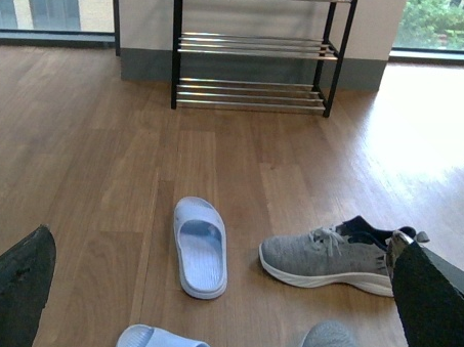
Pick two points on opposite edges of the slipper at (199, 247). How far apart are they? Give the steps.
Real span ≈ 8.7 cm
Endpoints: (178, 248), (226, 246)
Apparent span = √((226 − 178)² + (248 − 246)²) = 48 px
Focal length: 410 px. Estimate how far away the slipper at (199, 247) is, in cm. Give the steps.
Distance = focal length × real span / apparent span = 410 × 8.7 / 48 = 74.3 cm
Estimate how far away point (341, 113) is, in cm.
127.5
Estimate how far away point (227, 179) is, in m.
0.96
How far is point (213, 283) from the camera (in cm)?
67.8
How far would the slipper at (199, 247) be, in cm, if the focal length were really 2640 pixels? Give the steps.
Distance = focal length × real span / apparent span = 2640 × 8.7 / 48 = 478.5 cm
